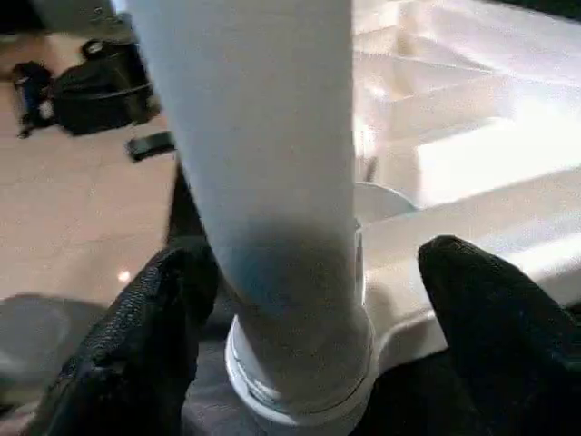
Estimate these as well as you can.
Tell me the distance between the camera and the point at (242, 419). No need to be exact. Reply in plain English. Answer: Judging by eye, the point at (242, 419) is 15 cm from the camera.
